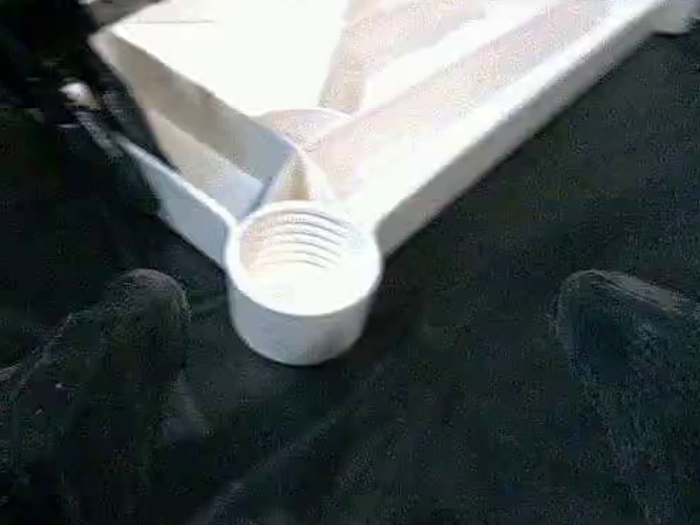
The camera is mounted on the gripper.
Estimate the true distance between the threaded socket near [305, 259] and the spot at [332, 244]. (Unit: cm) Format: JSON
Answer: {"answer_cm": 1.2}
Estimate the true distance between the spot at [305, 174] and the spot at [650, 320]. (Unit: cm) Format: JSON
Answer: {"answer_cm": 17.9}
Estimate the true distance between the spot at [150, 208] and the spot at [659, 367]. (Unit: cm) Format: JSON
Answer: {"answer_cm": 22.7}
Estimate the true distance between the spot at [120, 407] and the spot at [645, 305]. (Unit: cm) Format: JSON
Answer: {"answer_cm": 7.2}
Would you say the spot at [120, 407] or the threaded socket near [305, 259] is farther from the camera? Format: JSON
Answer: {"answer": "threaded socket near [305, 259]"}
